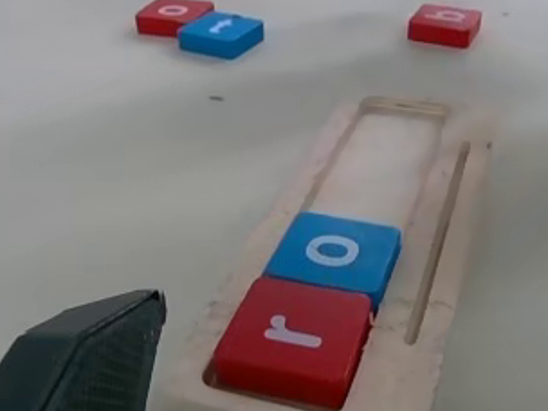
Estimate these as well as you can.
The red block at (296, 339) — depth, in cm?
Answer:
17.4
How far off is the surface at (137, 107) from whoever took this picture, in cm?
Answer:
32.0
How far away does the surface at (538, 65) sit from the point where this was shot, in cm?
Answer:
34.9
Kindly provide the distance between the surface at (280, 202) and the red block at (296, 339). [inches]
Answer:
3.0
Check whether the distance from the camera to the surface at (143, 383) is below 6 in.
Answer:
yes
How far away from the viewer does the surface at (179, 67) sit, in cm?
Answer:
35.4
